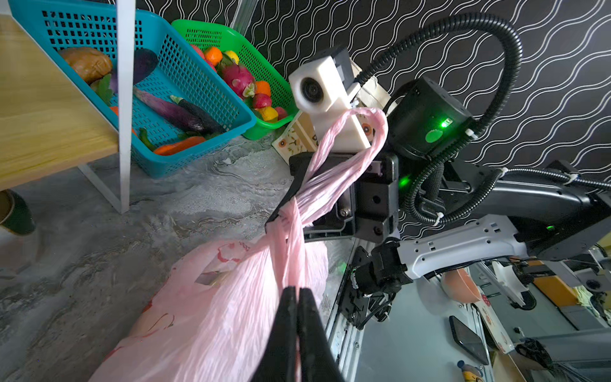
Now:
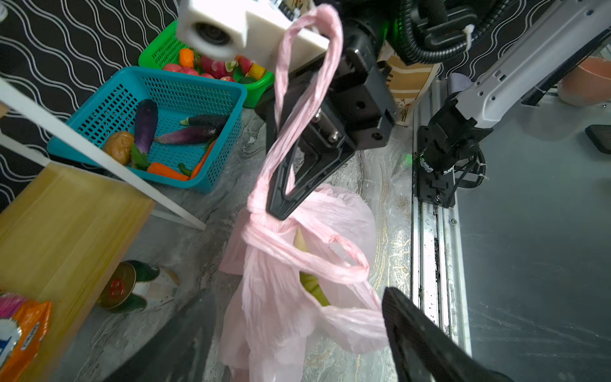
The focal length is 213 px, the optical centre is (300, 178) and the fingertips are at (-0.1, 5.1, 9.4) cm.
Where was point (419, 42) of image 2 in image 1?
[416, 202]
